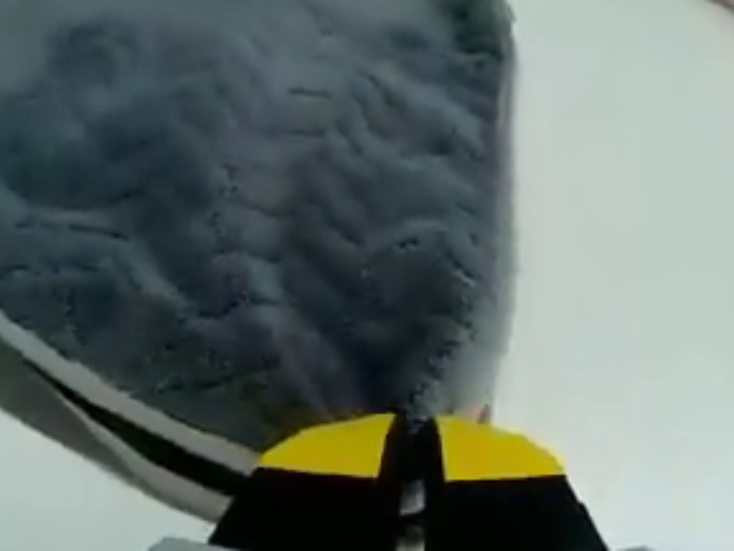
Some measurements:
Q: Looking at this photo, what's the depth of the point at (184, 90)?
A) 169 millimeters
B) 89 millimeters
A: A)
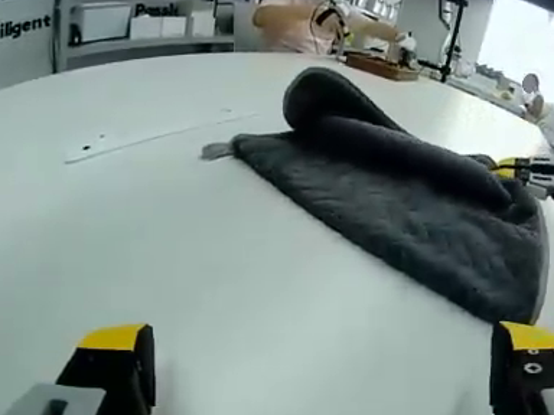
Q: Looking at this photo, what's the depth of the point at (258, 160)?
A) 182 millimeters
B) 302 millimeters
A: B)
